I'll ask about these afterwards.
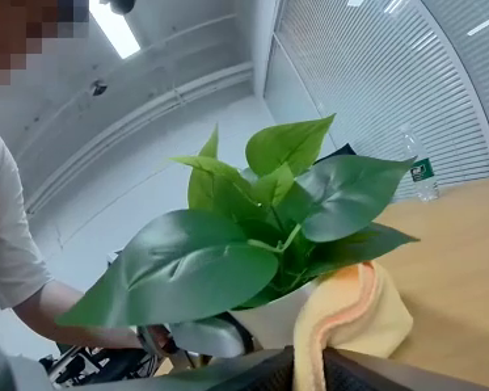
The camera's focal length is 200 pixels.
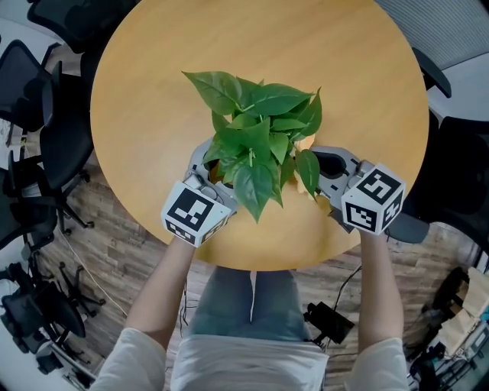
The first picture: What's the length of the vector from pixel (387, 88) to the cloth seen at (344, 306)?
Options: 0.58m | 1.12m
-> 1.12m
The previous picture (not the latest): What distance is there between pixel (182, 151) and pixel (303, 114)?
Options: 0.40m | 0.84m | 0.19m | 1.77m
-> 1.77m
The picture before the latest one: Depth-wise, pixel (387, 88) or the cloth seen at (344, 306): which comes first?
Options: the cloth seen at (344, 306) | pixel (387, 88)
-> the cloth seen at (344, 306)
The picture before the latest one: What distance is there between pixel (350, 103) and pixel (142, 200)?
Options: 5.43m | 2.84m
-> 2.84m
